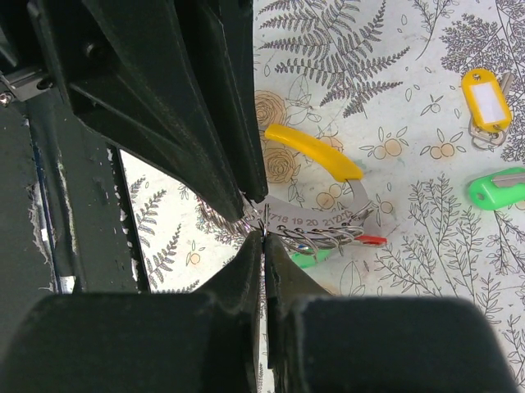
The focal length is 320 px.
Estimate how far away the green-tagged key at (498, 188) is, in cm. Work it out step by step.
True size: about 2.1 cm
Opposite edges: (494, 174), (504, 206)
Size in the image = sqrt((504 - 494)^2 + (206 - 174)^2) = 34 px
Depth = focal length * true size / size in the image = 320 * 2.1 / 34 = 19.8 cm
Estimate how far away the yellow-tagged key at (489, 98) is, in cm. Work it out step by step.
True size: about 2.3 cm
Opposite edges: (469, 107), (502, 94)
Size in the image = sqrt((502 - 469)^2 + (107 - 94)^2) = 35 px
Depth = focal length * true size / size in the image = 320 * 2.3 / 35 = 21.0 cm
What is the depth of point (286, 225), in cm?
14.7
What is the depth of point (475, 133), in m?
0.218
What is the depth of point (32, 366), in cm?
3.0
